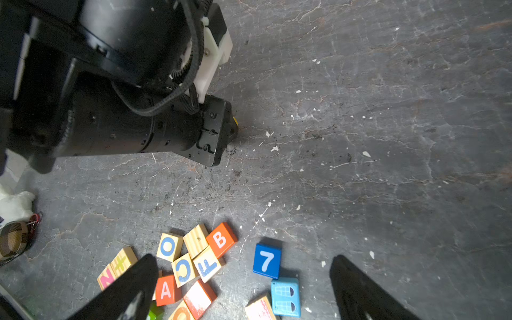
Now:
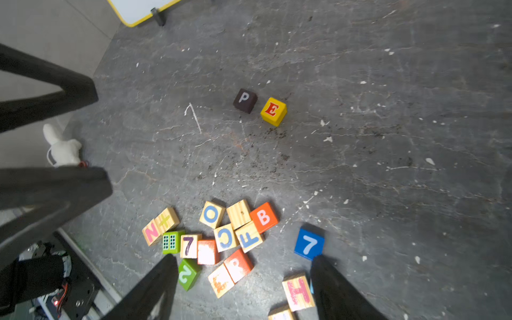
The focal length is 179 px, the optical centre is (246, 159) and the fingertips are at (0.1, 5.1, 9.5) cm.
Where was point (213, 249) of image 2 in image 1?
[172, 286]
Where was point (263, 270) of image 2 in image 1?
[227, 298]
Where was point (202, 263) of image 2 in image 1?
[162, 304]
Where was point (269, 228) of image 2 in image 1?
[227, 250]
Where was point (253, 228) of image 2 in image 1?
[210, 253]
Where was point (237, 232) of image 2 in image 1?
[195, 261]
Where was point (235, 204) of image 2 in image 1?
[191, 230]
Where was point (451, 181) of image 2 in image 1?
[387, 170]
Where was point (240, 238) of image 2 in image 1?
[198, 266]
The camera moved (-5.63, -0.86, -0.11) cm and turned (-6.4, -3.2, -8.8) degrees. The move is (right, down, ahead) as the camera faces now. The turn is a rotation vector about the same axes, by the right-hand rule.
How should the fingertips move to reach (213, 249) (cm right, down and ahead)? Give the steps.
Same point in image 1: (172, 286)
Lens distortion: small
Without the rotation = (172, 286) rotated by (6.4, 3.2, 8.8) degrees = (172, 245)
Disparity in x = 172 - 213 = -41 px
Pixels from centre = 172 - 246 = -74 px
Depth = (focal length * move right - pixels from centre * move ahead) / disparity = (179 * (-5.63) - (-74) * (-0.11)) / (-41) = (-1007.77 - 8.14) / (-41) = -1015.91 / (-41) = 24.8 cm
Right of the camera ~ -4.6 cm
Down from the camera ~ 11.7 cm
Offset = (right, down, depth) - fingertips = (-4.6, 11.7, 24.8) - (0.1, 5.1, 9.5) = (-4.7, 6.6, 15.3) cm
If I closed now, would that point be between the fingertips? no
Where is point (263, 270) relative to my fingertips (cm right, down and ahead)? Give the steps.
Same point in image 1: (227, 298)
Lens distortion: small
Without the rotation = (227, 298) rotated by (6.4, 3.2, 8.8) degrees = (220, 264)
Disparity in x = 220 - 263 = -43 px
Pixels from centre = 220 - 246 = -26 px
Depth = (focal length * move right - pixels from centre * move ahead) / disparity = (179 * (-5.63) - (-26) * (-0.11)) / (-43) = (-1007.77 - 2.86) / (-43) = -1010.63 / (-43) = 23.5 cm
Right of the camera ~ 2.2 cm
Down from the camera ~ 13.5 cm
Offset = (right, down, depth) - fingertips = (2.2, 13.5, 23.5) - (0.1, 5.1, 9.5) = (2.1, 8.4, 14.0) cm
If I closed now, would that point be between the fingertips? no
